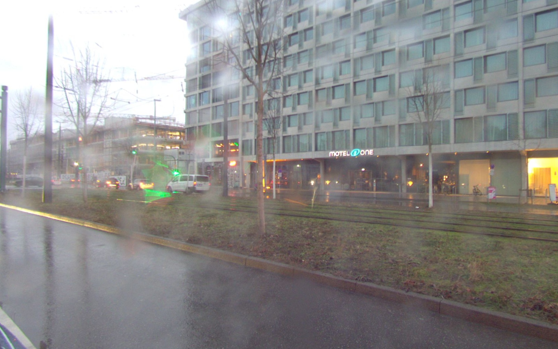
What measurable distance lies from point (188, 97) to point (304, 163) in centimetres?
3223

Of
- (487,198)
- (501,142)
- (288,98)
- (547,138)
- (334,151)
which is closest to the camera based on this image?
(288,98)

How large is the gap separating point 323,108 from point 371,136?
7.97 metres

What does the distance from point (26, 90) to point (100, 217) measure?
14563 mm

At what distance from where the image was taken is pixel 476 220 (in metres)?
10.6

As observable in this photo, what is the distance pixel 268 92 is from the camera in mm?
8003

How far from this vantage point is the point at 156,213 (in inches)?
531

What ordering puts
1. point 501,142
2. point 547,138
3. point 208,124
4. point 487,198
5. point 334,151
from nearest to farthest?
point 487,198
point 547,138
point 501,142
point 334,151
point 208,124

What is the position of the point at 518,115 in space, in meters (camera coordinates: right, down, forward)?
(21.47, -5.10, 30.74)

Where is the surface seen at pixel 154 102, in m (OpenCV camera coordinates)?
(-11.84, -6.68, 33.50)

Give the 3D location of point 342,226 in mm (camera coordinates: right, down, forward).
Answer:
(1656, 1313, 9030)

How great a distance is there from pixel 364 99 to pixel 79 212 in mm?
34503

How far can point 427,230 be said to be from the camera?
837 centimetres

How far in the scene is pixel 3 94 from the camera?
24.4m

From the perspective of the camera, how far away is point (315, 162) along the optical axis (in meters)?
48.7

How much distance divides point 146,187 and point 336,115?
24226 mm

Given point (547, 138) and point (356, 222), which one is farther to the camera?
point (547, 138)

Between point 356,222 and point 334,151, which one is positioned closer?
point 356,222

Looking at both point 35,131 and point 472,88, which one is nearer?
point 35,131

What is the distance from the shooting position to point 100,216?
39.2 ft

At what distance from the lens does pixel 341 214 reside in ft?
41.6

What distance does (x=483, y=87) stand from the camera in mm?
32857

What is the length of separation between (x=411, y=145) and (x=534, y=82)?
1203cm
